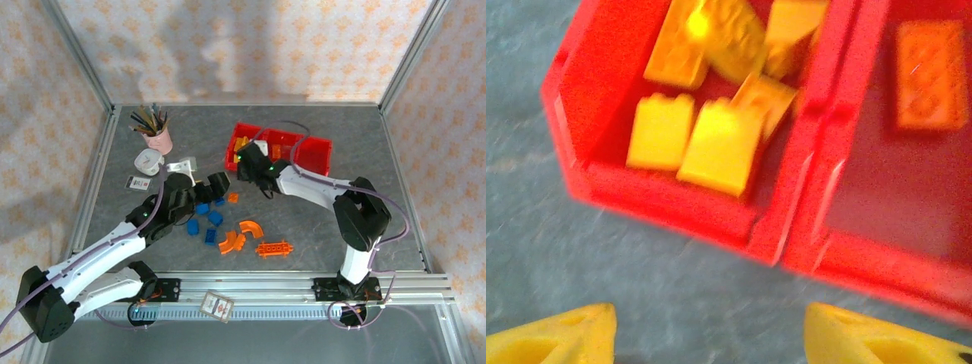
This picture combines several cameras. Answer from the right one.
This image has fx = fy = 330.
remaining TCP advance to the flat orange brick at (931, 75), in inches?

4.8

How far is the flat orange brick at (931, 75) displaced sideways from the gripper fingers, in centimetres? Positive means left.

-12.3

